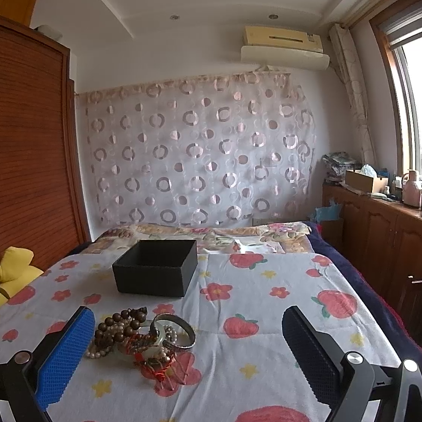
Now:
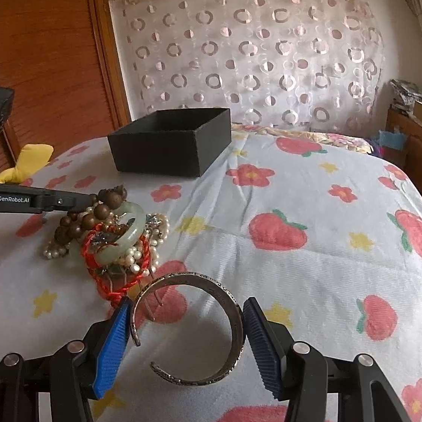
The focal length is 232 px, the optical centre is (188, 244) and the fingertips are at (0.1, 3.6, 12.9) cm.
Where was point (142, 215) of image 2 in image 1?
[161, 327]
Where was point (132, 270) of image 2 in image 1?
[166, 360]
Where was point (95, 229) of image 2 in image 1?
[132, 337]
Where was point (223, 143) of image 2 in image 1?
[193, 268]
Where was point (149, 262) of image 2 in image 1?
[174, 355]
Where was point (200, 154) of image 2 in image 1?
[184, 282]
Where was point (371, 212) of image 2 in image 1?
[299, 300]
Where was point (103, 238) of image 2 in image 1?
[142, 344]
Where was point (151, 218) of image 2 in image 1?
[166, 329]
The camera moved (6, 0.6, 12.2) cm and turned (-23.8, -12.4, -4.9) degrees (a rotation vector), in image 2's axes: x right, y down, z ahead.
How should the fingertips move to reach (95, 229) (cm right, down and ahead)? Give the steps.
In image 1: (132, 337)
Lens distortion: large, but it has little effect on this depth
Without the rotation = (132, 337) rotated by (23.8, 12.4, 4.9) degrees = (183, 232)
Disparity in x = 183 − 95 = 88 px
Pixels from centre = 183 − 188 = -5 px
Depth = (focal length × move right − pixels from centre × move ahead) / disparity = (232 × 6 − (-5) × 12.2) / 88 = (1392 − (-61)) / 88 = 1453 / 88 = 16.5 cm
Right of the camera ≈ -7.0 cm
Down from the camera ≈ -1.1 cm
From the fingertips = (right, down, depth) − fingertips = (-7.0, -1.1, 16.5) − (0.1, 3.6, 12.9) = (-7.1, -4.7, 3.6) cm
Is that point where the fingertips would close? no
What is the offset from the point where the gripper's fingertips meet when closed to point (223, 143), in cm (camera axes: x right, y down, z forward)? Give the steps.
In image 1: (193, 268)
Lens distortion: too large to triangulate
Depth by eye ≈ 29.1 cm
Right of the camera ≈ 4.7 cm
Down from the camera ≈ -13.6 cm
From the fingertips = (right, down, depth) − fingertips = (4.7, -13.6, 29.1) − (0.1, 3.6, 12.9) = (4.6, -17.2, 16.2) cm
Is that point where the fingertips would close? no
